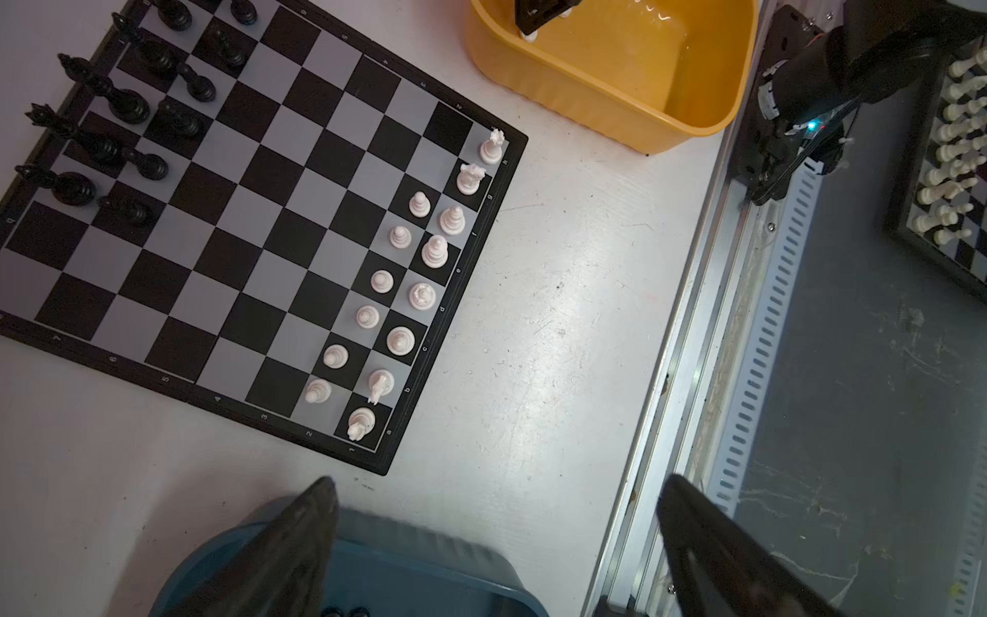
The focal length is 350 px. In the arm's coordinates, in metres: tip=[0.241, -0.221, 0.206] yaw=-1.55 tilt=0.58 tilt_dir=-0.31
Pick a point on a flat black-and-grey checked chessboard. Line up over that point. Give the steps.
Flat black-and-grey checked chessboard: at (240, 214)
Where the gripper would land: (442, 387)
Gap right in the picture ≈ -0.144 m
Gap up in the picture ≈ 0.121 m
Picture right, in the arm's axes = (cos(yaw), sin(yaw)) = (cos(-1.55), sin(-1.55)) = (0.021, -1.000)
Picture up, in the arm's axes = (-sin(yaw), cos(yaw)) = (1.000, 0.021)
Move = gap right * picture right + gap up * picture up = -0.144 * (0.021, -1.000) + 0.121 * (1.000, 0.021) = (0.118, 0.147) m
Target = tip + move = (0.241, -0.221) + (0.118, 0.147) = (0.359, -0.074) m
Distance to move = sqrt(0.118^2 + 0.147^2) = 0.189 m
Lined up before the move (within 0.02 m)? 0.189 >= 0.02, so no
